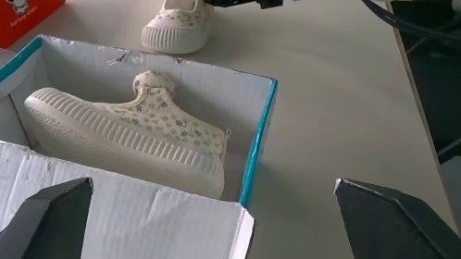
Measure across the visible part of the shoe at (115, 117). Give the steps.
Actual span ≈ 15.1 cm
Edge pixels: (31, 96), (225, 146)
Apparent span = √((225 - 31)² + (146 - 96)²) = 200 px
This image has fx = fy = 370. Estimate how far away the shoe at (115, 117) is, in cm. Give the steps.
Depth = focal length · actual span / apparent span = 370 · 15.1 / 200 = 27.9 cm
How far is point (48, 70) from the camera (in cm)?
32.4
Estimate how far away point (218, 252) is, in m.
0.18
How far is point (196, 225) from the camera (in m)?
0.19
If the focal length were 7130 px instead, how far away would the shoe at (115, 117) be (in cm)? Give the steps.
Depth = focal length · actual span / apparent span = 7130 · 15.1 / 200 = 538.3 cm
